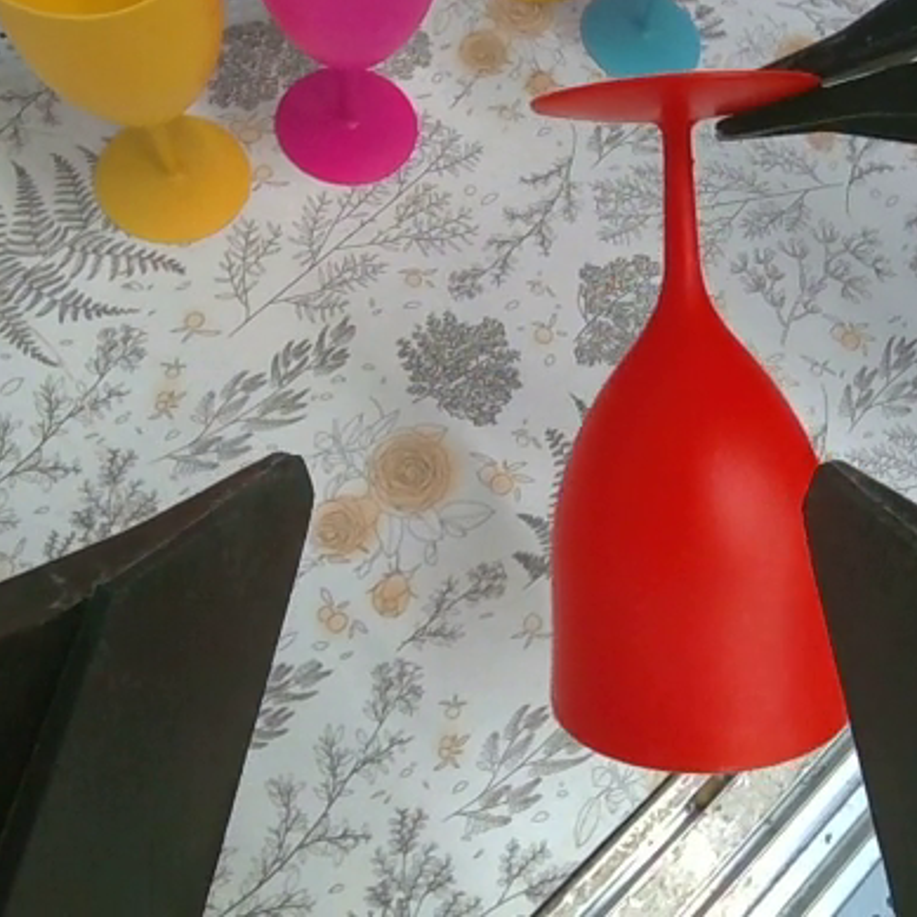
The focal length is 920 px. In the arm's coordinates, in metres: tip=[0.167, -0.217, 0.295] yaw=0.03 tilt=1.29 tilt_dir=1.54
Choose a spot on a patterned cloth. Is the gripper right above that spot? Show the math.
Patterned cloth: pixel (31, 375)
Where the gripper would land: (411, 651)
Error right in the picture ≈ -0.180 m
Error up in the picture ≈ 0.114 m
Picture right, in the arm's axes = (cos(yaw), sin(yaw)) = (cos(0.03), sin(0.03)) = (1.000, 0.030)
Picture up, in the arm's axes = (-sin(yaw), cos(yaw)) = (-0.030, 1.000)
Move = error right × picture right + error up × picture up = -0.180 × (1.000, 0.030) + 0.114 × (-0.030, 1.000) = (-0.183, 0.109) m
Goal = tip + move = (0.167, -0.217) + (-0.183, 0.109) = (-0.016, -0.108) m
Distance to move = √((-0.183)² + 0.109²) = 0.213 m
Lined up (within 0.02 m)? 0.213 ≥ 0.02, so no
